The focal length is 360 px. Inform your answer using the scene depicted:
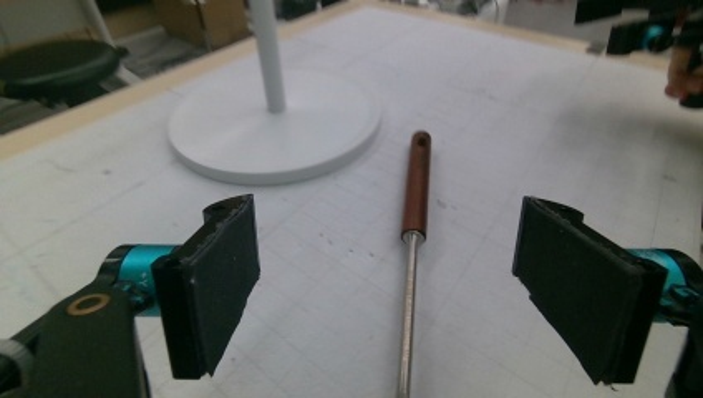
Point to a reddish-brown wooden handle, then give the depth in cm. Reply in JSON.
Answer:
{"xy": [416, 183], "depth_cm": 27.1}

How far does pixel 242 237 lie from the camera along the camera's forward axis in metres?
0.087

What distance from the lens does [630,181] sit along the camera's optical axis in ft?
0.974

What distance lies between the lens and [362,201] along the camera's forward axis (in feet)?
0.930

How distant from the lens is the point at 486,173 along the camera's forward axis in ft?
1.005

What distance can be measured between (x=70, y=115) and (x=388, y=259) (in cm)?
41.0

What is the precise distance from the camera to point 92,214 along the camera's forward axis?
27.5cm

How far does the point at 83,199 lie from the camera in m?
0.288

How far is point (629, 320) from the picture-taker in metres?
0.065

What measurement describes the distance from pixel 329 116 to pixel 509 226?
7.59 inches

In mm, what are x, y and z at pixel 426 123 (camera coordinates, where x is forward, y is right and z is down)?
(363, 76, -76)

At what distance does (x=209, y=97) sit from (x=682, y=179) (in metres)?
0.448

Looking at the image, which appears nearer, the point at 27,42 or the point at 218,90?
the point at 218,90

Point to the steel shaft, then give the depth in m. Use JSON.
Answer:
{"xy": [407, 324], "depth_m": 0.205}

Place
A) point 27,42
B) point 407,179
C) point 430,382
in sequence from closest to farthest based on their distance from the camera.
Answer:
point 430,382, point 407,179, point 27,42

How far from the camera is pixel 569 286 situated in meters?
0.080

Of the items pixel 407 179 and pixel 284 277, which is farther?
pixel 407 179

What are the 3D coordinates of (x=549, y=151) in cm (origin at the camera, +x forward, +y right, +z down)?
(32.7, 18.1, -4.3)

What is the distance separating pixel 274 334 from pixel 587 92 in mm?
425
